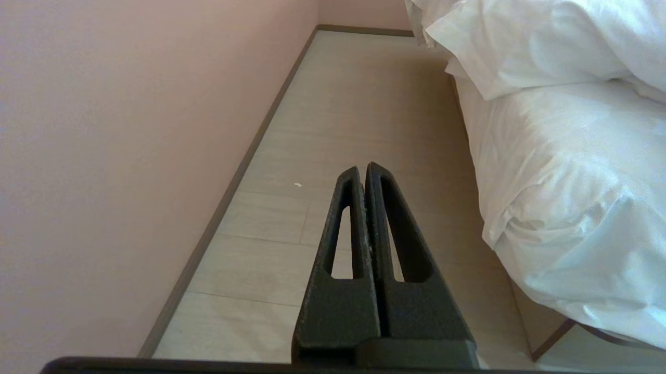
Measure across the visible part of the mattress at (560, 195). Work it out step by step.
Physical span: about 36.8 cm
Endpoints: (560, 85), (560, 312)
Span in pixels = 312 - 85 = 227 px
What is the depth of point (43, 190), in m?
0.45
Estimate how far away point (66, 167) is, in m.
0.48
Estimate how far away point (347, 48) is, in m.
1.95
